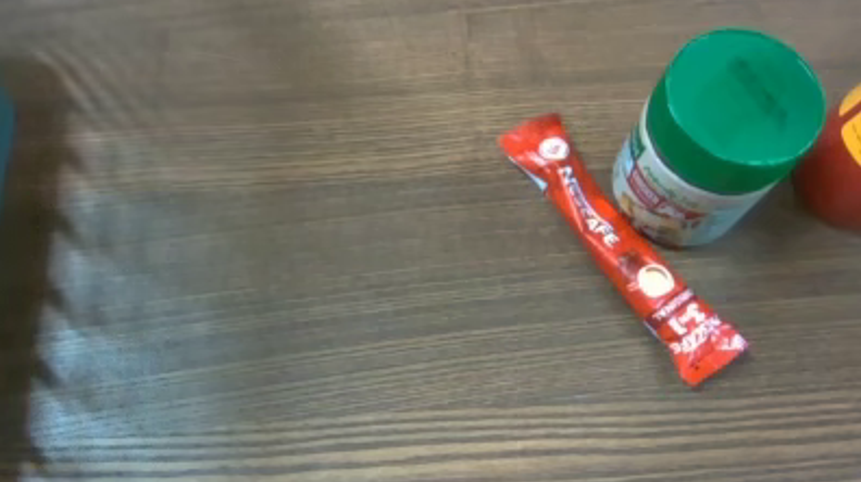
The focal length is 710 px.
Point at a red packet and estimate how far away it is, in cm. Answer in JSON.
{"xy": [705, 344], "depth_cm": 32.3}
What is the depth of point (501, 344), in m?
0.334
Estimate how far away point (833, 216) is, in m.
0.347
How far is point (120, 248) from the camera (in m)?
0.343
